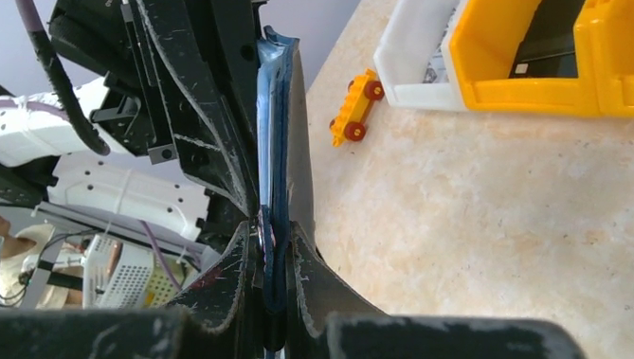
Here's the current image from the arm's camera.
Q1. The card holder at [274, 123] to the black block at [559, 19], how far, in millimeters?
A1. Roughly 364 millimeters.

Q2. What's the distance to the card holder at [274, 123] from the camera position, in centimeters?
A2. Its depth is about 12.5 centimeters.

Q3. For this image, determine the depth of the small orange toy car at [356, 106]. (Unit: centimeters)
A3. Looks like 57.9 centimeters.

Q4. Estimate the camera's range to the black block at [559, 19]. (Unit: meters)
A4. It's about 0.378 meters away.

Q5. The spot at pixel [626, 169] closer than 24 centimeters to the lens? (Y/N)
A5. N

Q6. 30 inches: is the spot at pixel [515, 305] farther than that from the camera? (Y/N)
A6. N

